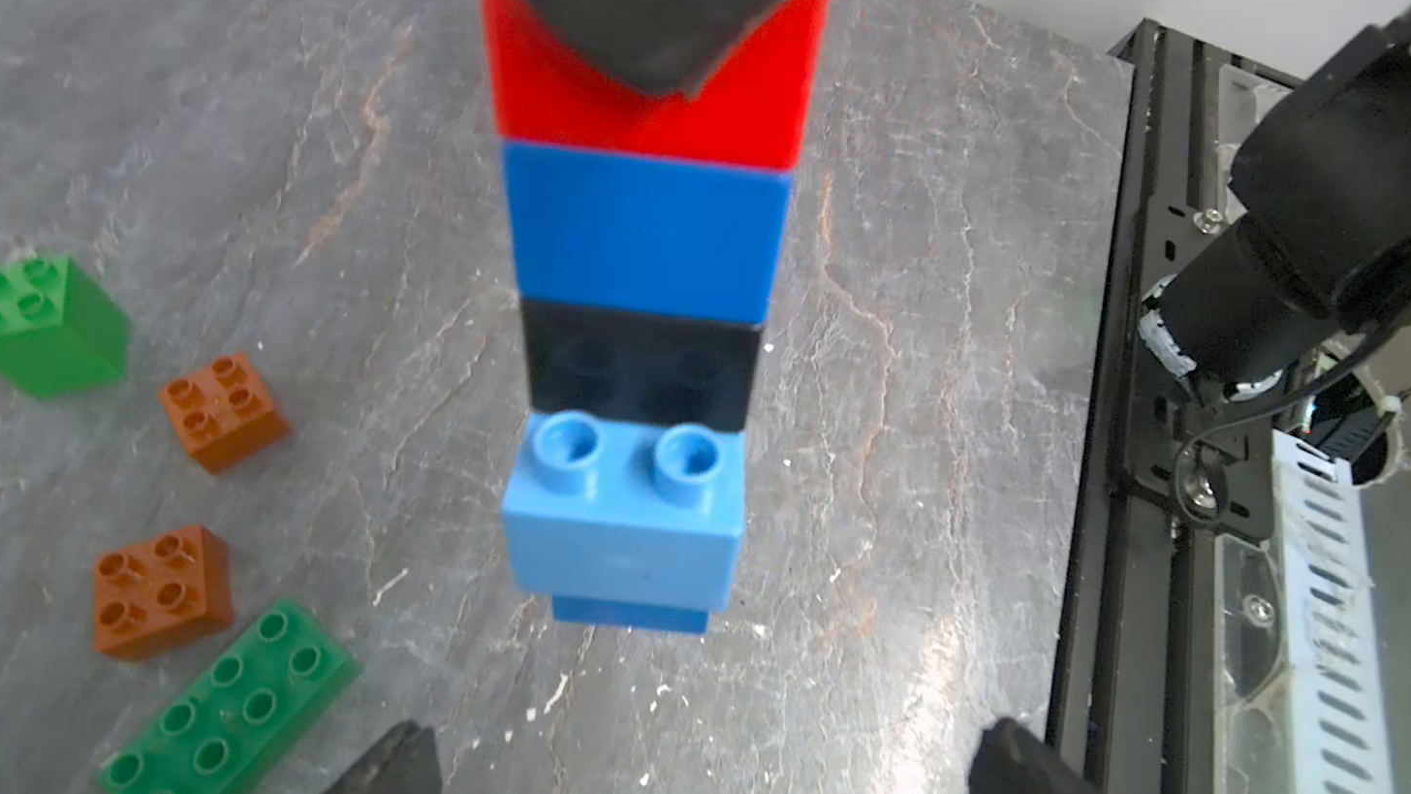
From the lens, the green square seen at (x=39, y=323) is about 239mm away.
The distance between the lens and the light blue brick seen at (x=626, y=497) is 85mm.
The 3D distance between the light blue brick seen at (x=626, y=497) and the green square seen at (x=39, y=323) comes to 282mm.
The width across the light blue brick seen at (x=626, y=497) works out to 31mm.
